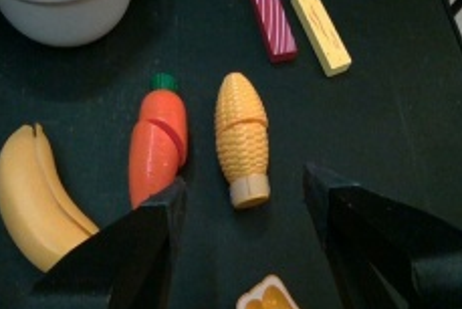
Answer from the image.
(1) How wide should I open the fingers to get around the plastic corn cob at [243, 136]?
A) 2 centimeters B) 4 centimeters
Solution: B
(2) Estimate depth: the plastic corn cob at [243, 136].
A) 89 centimeters B) 55 centimeters C) 34 centimeters D) 21 centimeters
Solution: D
(3) Estimate depth: the toy carrot at [158, 142].
A) 34 centimeters B) 20 centimeters
Solution: B
(4) Let me check the distance from the toy carrot at [158, 142] to the plastic corn cob at [243, 136].
A) 11 centimeters B) 3 centimeters C) 2 centimeters D) 6 centimeters
Solution: D
